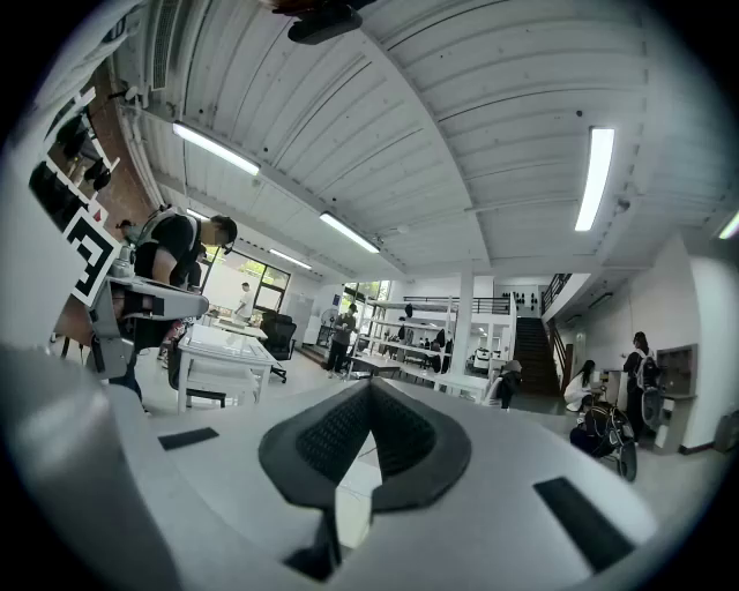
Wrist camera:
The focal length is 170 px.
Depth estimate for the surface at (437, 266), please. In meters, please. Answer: 3.771 meters.
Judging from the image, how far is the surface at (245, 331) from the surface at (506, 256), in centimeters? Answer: 446.5 centimeters.
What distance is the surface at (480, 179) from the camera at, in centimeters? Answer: 157.2 centimeters.
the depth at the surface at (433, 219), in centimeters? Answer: 245.6 centimeters.
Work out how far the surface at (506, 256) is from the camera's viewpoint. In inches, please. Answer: 110.7 inches.
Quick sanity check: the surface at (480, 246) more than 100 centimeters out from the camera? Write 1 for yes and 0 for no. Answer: 1
